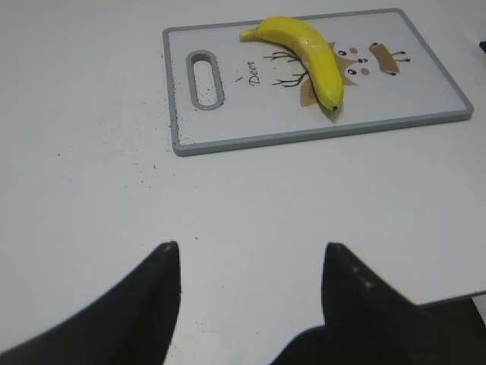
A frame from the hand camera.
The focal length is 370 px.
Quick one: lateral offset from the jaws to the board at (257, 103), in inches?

Right by 0.4 inches.

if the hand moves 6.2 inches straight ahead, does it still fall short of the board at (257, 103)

Yes.

